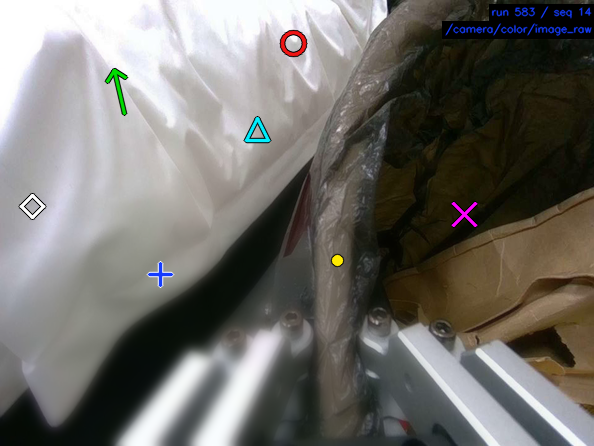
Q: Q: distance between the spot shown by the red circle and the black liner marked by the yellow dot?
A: ~40.5 cm
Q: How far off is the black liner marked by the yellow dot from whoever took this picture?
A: ~10.8 cm
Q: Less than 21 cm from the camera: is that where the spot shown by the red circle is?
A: no
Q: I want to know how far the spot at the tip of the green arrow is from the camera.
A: ~25.3 cm
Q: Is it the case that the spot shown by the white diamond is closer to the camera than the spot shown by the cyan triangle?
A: yes
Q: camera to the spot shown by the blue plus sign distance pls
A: ~27.1 cm
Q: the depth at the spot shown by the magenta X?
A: ~22.3 cm
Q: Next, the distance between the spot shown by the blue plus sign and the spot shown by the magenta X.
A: ~25.4 cm
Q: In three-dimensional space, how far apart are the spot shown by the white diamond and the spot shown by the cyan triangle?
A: ~26.6 cm
